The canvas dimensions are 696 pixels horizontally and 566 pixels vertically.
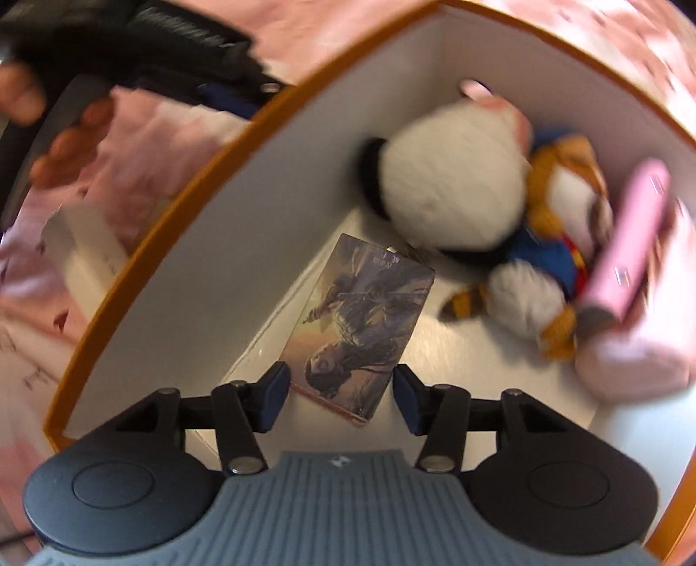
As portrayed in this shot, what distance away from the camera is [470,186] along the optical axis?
148 millimetres

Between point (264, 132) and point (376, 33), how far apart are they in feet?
0.242

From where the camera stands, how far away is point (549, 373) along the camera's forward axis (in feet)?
0.548

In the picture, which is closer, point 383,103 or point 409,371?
point 409,371

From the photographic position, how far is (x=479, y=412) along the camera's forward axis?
0.271ft

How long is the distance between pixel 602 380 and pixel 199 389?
22.6 centimetres

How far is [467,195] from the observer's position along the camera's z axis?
0.149 metres

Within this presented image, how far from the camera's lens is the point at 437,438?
0.066m

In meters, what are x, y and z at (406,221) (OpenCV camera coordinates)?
(0.034, -0.038, 0.169)

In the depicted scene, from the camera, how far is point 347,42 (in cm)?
21.9

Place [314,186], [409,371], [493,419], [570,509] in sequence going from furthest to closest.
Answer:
[314,186] > [409,371] > [493,419] > [570,509]

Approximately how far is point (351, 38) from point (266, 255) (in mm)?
215

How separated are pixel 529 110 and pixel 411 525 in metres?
0.218

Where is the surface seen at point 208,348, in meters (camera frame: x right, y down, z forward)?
(-0.069, 0.028, 0.157)

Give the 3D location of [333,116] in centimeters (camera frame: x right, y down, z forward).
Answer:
(-0.4, -7.8, 13.0)

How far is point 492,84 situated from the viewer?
160 mm

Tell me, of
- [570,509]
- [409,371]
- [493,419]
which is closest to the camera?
[570,509]

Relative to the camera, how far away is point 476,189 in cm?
14.8

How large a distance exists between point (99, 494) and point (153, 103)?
29.7cm

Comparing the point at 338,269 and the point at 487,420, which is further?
the point at 338,269

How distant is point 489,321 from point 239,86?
179 millimetres

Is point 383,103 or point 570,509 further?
point 383,103

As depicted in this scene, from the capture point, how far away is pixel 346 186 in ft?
0.587
